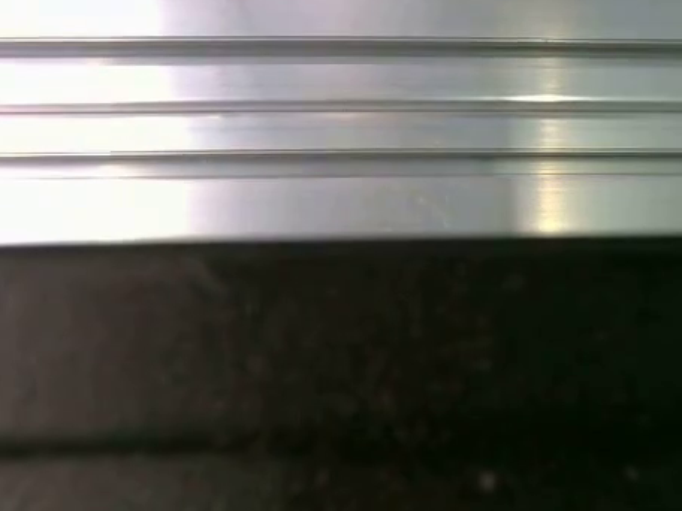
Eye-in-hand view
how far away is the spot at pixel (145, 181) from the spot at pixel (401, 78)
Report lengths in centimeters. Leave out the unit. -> 9.2
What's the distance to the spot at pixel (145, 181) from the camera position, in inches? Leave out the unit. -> 7.7
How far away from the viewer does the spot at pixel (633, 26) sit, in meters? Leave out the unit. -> 0.207
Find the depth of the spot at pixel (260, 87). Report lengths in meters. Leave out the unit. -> 0.205
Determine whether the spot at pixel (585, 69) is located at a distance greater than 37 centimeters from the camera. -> Nope.
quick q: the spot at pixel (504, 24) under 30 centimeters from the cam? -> Yep.
